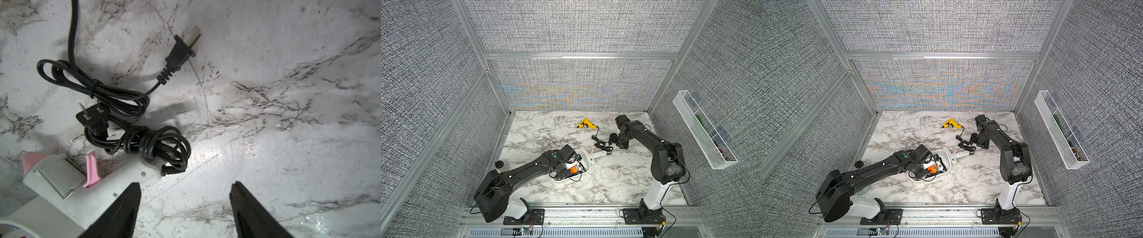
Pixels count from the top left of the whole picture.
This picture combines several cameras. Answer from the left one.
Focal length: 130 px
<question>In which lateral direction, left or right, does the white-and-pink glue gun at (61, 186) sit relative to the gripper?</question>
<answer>left</answer>
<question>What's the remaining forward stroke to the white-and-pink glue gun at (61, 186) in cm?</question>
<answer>roughly 5.0 centimeters</answer>
